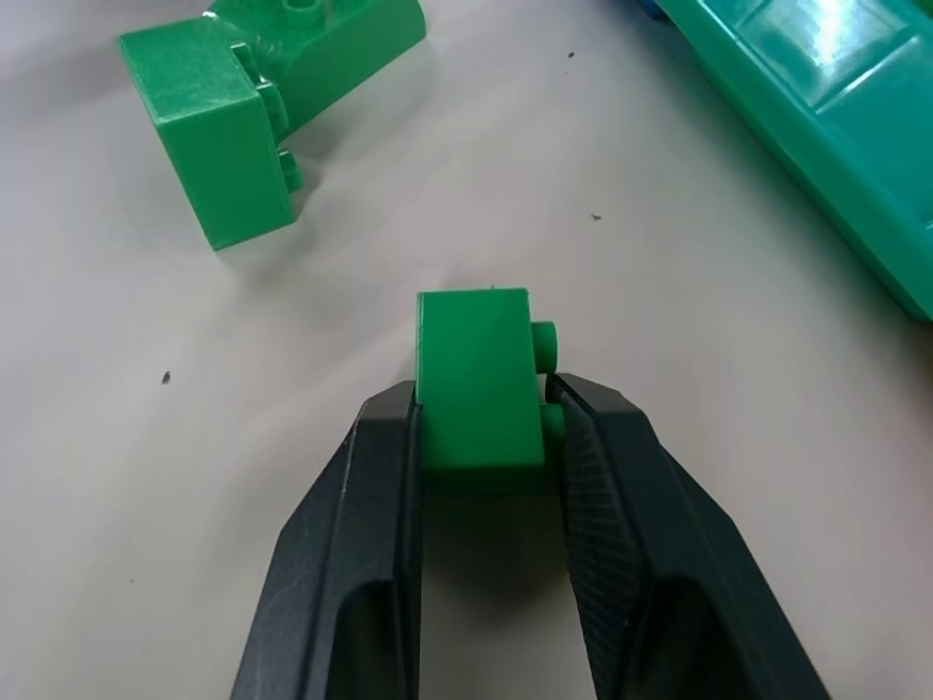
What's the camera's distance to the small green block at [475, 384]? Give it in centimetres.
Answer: About 8.7cm from the camera.
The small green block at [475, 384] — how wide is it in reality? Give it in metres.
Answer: 0.018m or so.
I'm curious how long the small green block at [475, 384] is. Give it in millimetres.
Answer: 32mm end to end.
